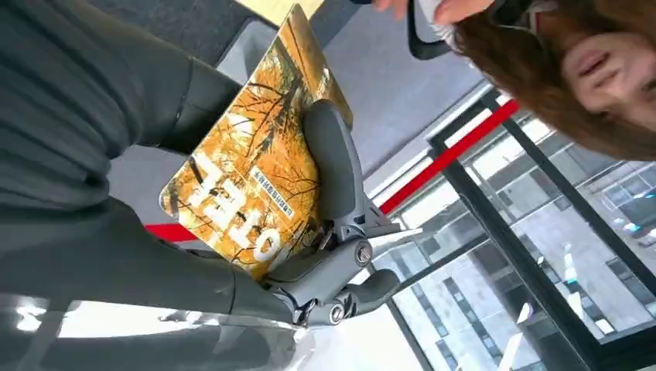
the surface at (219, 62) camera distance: 5 ft
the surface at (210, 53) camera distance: 5 ft
